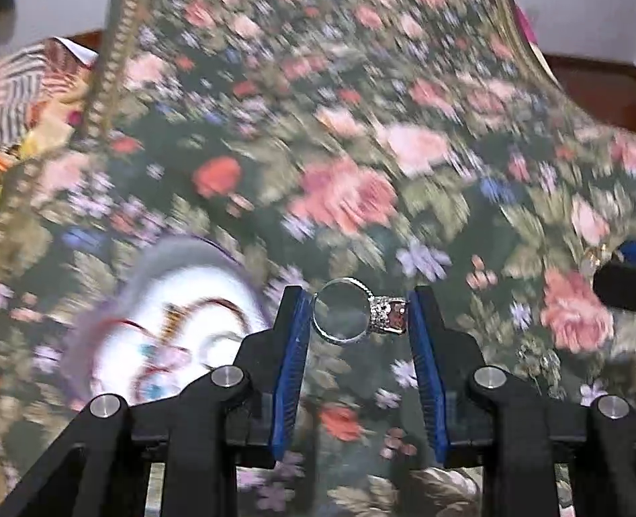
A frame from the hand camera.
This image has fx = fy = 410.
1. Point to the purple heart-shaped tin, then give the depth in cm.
(172, 334), 18cm
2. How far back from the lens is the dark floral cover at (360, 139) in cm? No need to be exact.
26cm
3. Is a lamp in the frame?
no
